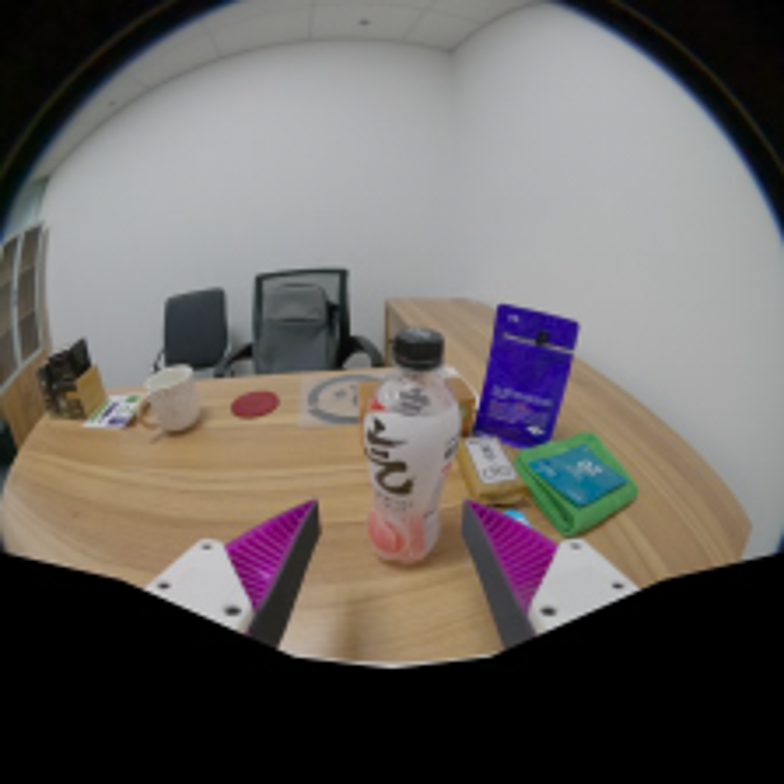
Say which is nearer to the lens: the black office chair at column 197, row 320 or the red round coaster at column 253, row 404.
The red round coaster.
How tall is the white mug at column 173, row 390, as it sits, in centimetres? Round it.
9 centimeters.
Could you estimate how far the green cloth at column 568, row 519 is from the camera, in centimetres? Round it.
27 centimeters.
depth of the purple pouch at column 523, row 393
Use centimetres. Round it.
40 centimeters.
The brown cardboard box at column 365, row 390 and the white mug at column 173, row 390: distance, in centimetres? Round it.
29 centimeters.
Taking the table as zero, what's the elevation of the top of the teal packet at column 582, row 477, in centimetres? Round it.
4 centimeters.
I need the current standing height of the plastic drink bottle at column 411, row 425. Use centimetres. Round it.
21 centimeters.
